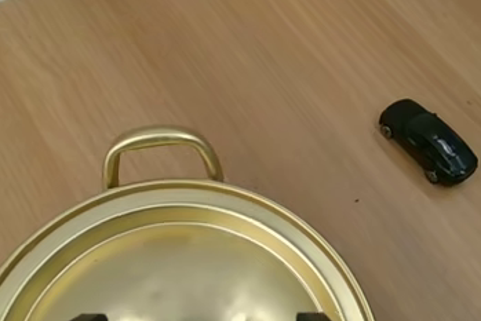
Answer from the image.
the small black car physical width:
29 millimetres
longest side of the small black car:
66 millimetres
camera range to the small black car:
325 millimetres
